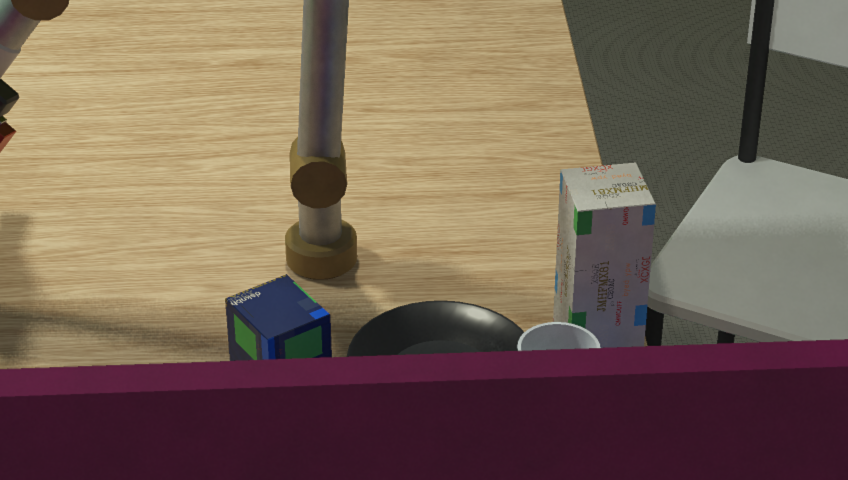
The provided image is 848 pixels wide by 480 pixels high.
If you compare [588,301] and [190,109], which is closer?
[588,301]

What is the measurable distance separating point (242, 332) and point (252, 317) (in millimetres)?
24

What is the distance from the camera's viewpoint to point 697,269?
2666 mm

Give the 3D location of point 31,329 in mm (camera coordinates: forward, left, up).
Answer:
(1851, 388, -88)

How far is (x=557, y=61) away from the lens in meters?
2.29

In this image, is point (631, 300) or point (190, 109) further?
point (190, 109)

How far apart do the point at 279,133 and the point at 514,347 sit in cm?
48.9

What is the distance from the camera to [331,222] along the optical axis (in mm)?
1897

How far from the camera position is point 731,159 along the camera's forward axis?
9.526ft

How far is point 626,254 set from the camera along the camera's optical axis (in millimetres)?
1717

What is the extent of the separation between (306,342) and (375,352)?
13.5 cm

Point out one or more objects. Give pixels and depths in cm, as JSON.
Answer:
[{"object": "box", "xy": [604, 252], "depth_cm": 171.2}]

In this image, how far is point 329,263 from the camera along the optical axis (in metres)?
1.90

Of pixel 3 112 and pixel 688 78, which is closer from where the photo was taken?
pixel 3 112

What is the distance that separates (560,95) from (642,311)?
52.2cm

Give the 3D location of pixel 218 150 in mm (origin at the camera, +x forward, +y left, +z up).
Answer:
(2122, 233, 101)

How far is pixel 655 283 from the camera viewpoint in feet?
8.66

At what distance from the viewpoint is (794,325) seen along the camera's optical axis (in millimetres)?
2559
